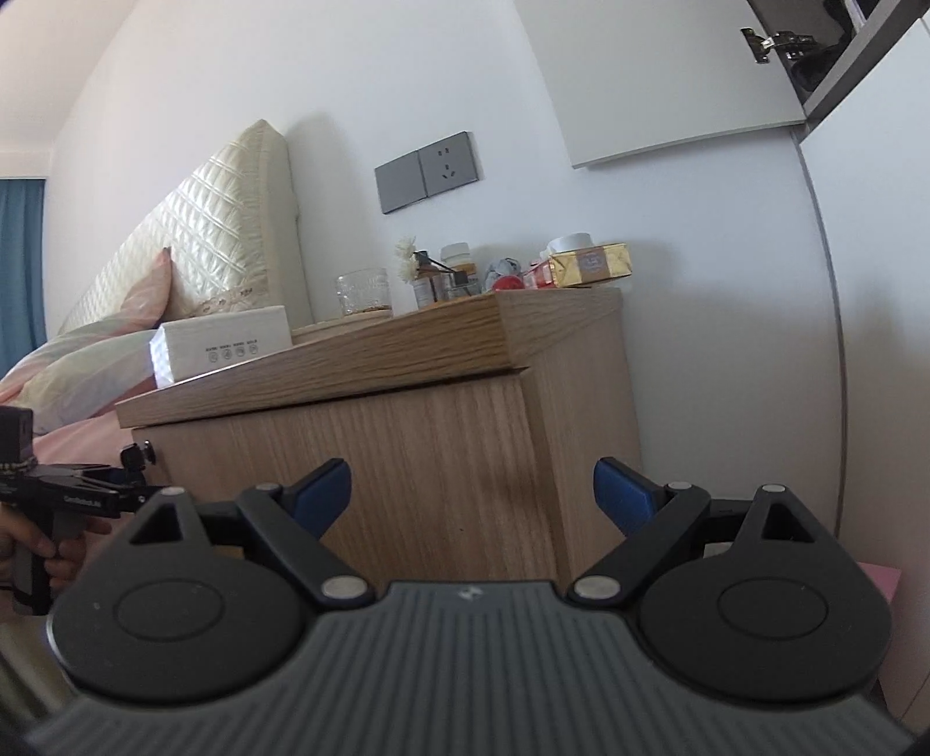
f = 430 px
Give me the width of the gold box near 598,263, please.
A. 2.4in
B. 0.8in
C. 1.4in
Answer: B. 0.8in
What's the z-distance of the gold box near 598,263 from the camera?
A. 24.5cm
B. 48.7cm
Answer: A. 24.5cm
